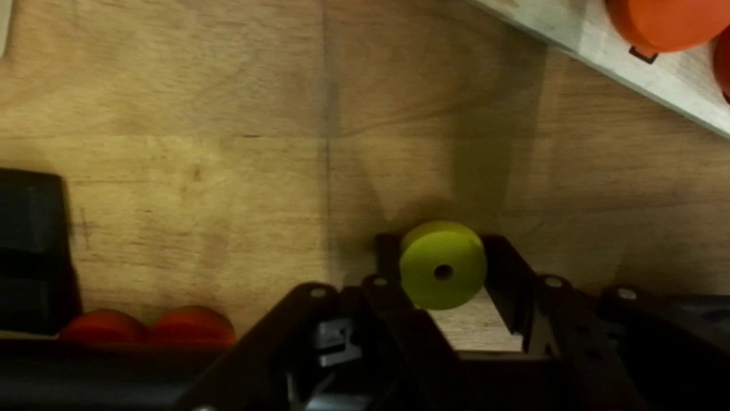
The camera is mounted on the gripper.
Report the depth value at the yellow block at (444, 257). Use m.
About 0.16 m.
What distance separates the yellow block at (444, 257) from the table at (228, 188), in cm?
Estimated: 9 cm.
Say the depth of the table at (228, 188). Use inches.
It's about 6 in away.
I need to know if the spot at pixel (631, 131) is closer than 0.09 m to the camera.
No
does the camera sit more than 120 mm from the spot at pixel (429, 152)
Yes
